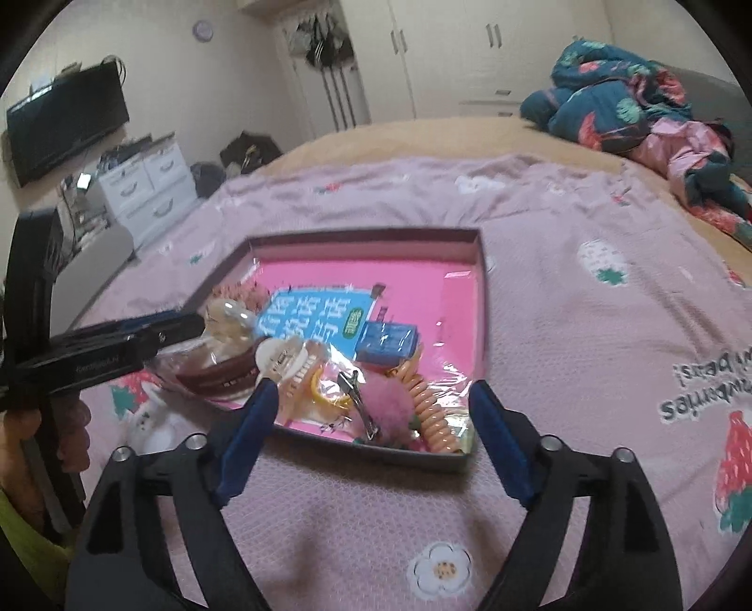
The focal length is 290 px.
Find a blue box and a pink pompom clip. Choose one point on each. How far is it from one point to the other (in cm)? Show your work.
Blue box: at (388, 340), depth: about 20.5 cm
Pink pompom clip: at (386, 400), depth: about 16.2 cm
Difference in the image plane: about 3.0 cm
Depth difference = 20.5 - 16.2 = 4.3 cm
Distance = sqrt(difference in the image plane^2 + depth difference^2) = sqrt(3.0^2 + 4.3^2) = 5.2 cm
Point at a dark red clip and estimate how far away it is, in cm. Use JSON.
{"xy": [221, 374], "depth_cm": 21.3}
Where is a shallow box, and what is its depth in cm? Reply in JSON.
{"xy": [482, 263], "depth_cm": 24.1}
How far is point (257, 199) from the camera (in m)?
0.579
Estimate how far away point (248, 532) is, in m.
0.130
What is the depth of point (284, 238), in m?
0.350
